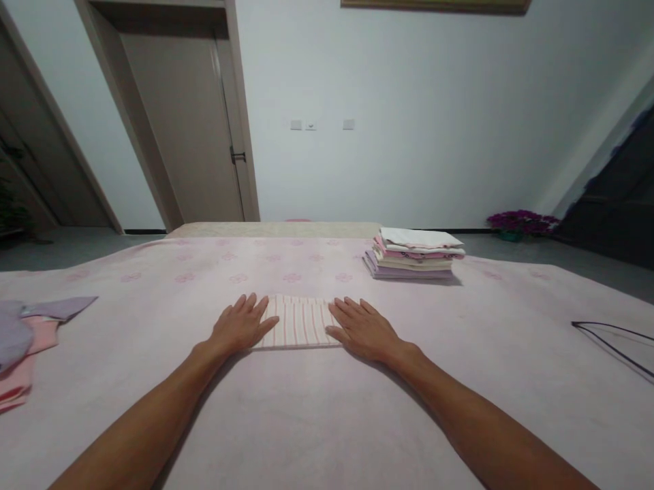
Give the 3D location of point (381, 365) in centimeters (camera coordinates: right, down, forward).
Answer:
(8.2, 24.7, 34.2)

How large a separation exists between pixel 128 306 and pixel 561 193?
10.749ft

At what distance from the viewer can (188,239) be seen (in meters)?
0.81

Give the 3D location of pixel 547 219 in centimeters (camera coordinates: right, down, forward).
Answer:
(199.8, -31.0, 210.7)

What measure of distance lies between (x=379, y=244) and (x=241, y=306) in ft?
1.30

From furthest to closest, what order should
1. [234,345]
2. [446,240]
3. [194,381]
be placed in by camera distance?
[446,240]
[234,345]
[194,381]

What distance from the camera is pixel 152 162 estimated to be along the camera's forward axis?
162.6 cm

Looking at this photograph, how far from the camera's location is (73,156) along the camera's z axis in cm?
148.5

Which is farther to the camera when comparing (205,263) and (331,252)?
(331,252)

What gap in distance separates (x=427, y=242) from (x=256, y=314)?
460 mm

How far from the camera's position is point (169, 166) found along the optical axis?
5.905ft

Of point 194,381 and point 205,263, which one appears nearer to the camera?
point 194,381

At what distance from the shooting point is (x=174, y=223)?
77.52 inches

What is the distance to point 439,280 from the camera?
62.7cm

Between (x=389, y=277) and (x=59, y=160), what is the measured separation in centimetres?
266.1

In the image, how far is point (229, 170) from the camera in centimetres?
185.2

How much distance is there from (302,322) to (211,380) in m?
0.18

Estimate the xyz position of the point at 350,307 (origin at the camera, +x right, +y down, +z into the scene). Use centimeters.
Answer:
(4.8, 17.3, 45.7)

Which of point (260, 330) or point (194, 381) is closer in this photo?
point (194, 381)

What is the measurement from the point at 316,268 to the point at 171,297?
389 millimetres

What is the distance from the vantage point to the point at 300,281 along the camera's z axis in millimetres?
584

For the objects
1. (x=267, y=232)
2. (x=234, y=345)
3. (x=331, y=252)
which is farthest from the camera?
(x=267, y=232)

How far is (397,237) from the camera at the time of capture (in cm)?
57.7
